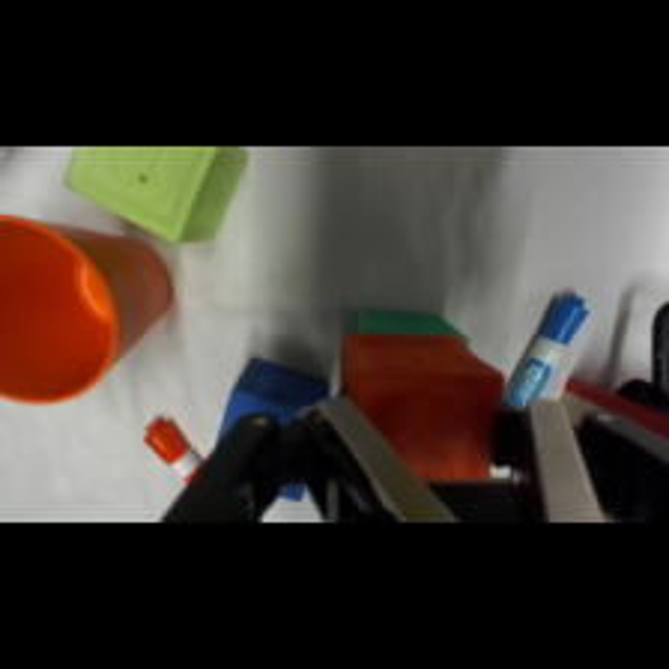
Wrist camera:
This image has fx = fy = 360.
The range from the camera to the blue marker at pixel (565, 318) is 21.8 centimeters.
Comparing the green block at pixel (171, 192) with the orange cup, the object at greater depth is the orange cup.
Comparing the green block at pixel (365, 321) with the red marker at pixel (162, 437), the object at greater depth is the red marker.
